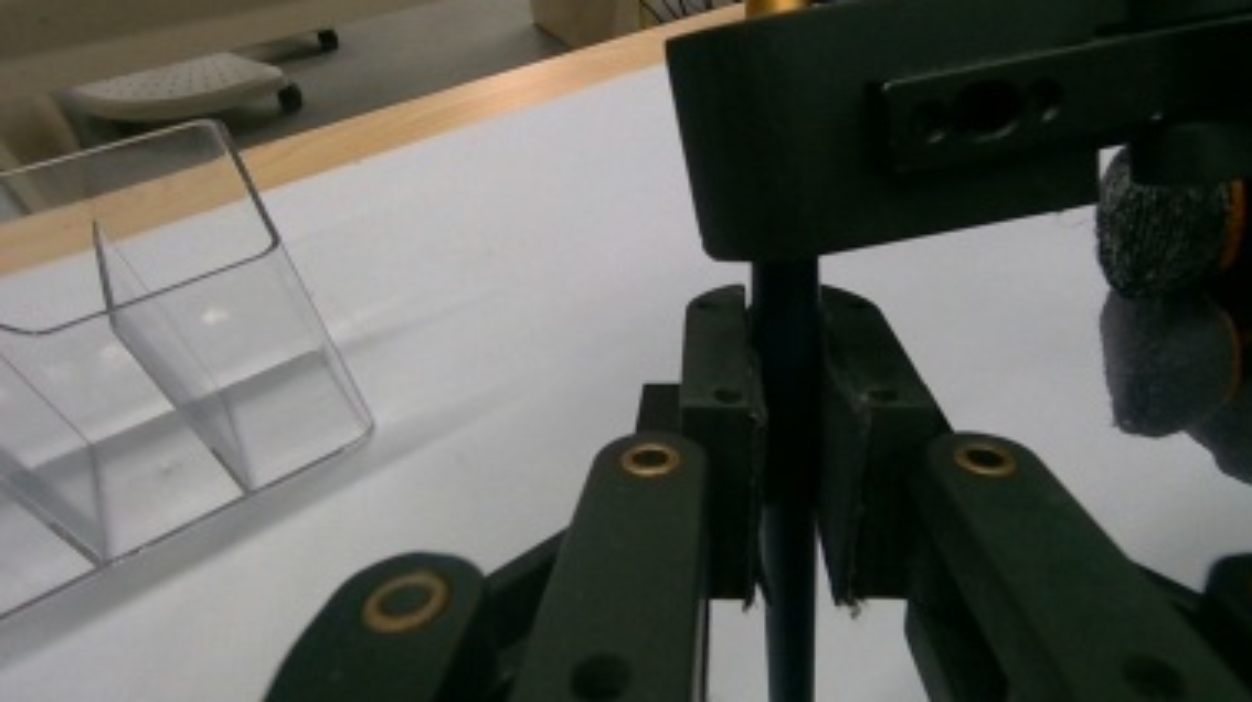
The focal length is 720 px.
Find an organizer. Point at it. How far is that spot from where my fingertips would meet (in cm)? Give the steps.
Where the fingertips would meet: pixel (764, 352), depth ≈ 11.4 cm
Organizer: pixel (177, 385), depth ≈ 20.1 cm
Forward = object depth − fingertip depth = 20.1 − 11.4 = 8.7 cm
Right of the fingertips ≈ -15.8 cm
Down from the fingertips ≈ 1.5 cm
Distance = √(forward² + right² + down²) = √(8.7² + (-15.8)² + 1.5²) = 18.1 cm
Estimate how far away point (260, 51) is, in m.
1.91
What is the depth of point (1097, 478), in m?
0.24
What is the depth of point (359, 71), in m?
1.83
